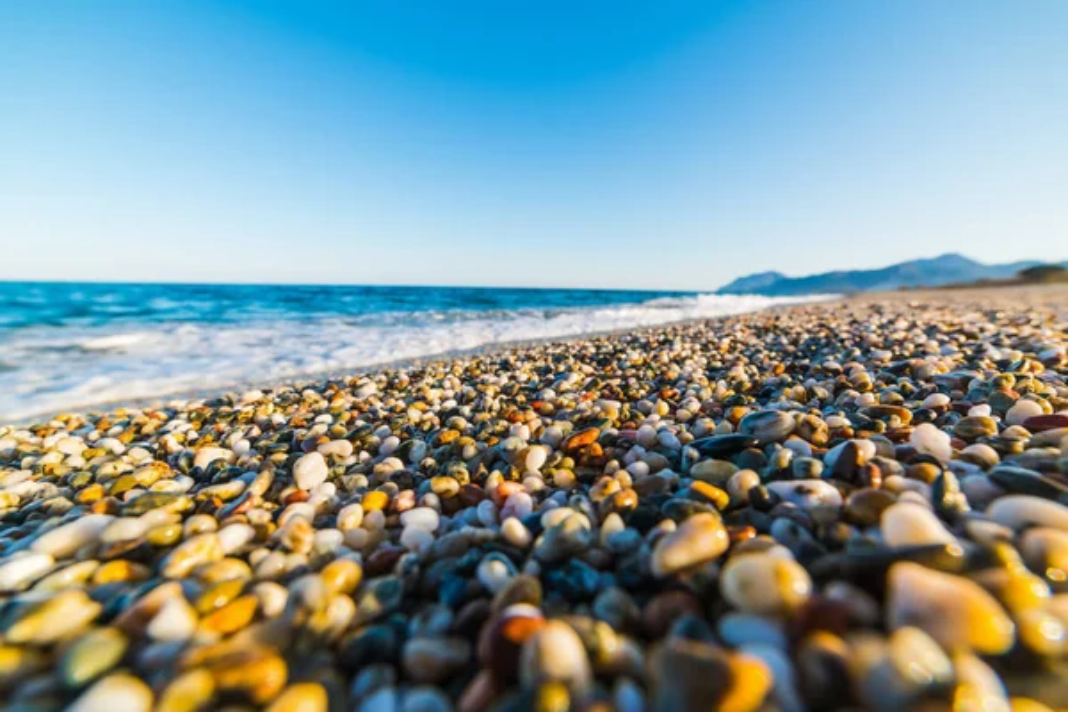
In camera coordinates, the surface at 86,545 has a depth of 12.1 cm.
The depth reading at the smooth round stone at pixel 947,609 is 11.5 cm.
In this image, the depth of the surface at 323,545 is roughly 12.1 cm.
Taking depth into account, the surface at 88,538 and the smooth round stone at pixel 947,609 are 19.0 cm apart.
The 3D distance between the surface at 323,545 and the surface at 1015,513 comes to 15.3 cm.
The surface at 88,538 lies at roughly 12.1 cm from the camera.
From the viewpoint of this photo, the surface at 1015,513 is 11.8 cm away.
